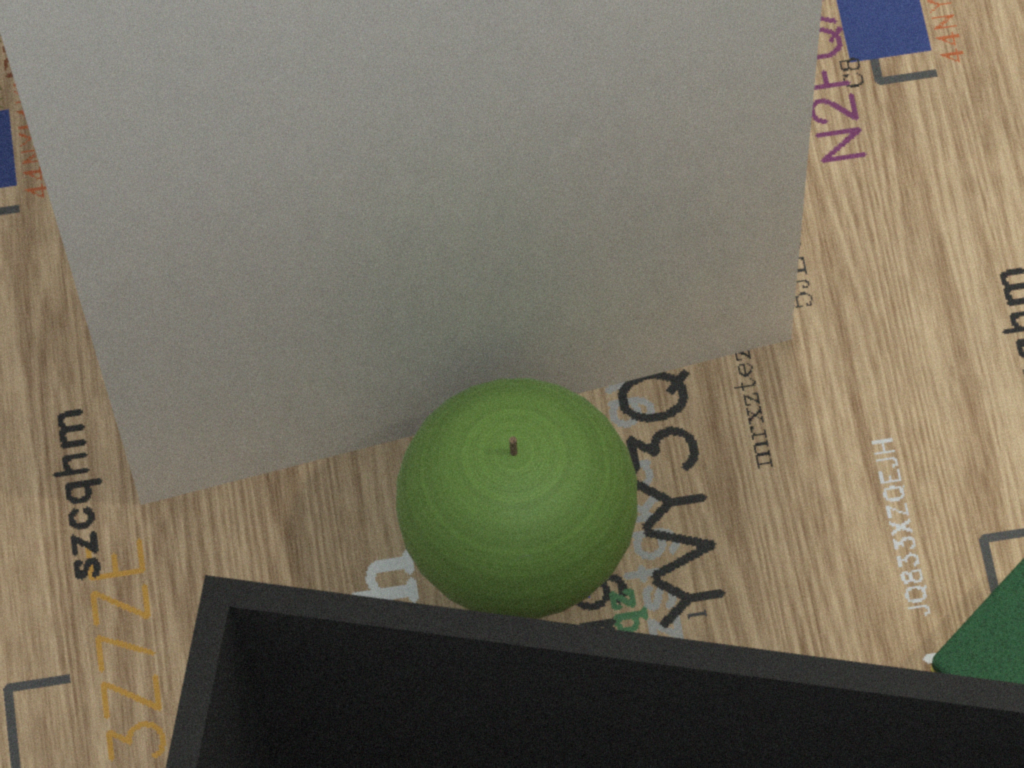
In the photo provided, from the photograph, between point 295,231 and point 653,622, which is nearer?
point 295,231

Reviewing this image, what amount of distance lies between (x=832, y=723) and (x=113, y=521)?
340mm

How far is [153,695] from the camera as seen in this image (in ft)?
4.15

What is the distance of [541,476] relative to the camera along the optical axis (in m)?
1.22

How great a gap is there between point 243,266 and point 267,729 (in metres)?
0.15

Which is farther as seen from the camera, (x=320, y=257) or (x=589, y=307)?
(x=589, y=307)

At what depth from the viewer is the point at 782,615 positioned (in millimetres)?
1271

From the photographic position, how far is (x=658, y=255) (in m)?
1.23

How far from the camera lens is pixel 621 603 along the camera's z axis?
4.183ft

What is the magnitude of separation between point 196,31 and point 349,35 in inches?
1.89

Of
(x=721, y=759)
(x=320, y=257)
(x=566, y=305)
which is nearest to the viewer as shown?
(x=721, y=759)

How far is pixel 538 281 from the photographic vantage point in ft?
4.01

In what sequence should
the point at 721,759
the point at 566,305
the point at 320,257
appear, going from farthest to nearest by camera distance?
the point at 566,305, the point at 320,257, the point at 721,759

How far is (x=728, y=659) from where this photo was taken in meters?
1.03

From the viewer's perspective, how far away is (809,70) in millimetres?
1145

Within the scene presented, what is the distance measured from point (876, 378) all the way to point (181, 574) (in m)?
0.26

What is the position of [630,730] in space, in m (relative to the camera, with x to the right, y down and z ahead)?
(0.035, 0.102, 1.081)

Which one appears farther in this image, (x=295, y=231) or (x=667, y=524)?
(x=667, y=524)

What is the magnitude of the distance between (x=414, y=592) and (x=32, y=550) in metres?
0.14

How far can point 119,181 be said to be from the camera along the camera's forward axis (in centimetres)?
109.3

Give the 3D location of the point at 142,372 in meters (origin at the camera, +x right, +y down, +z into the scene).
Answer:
(-0.121, -0.004, 1.207)

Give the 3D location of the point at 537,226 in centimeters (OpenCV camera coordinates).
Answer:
(0.8, -5.1, 118.9)

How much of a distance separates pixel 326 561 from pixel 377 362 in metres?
0.08
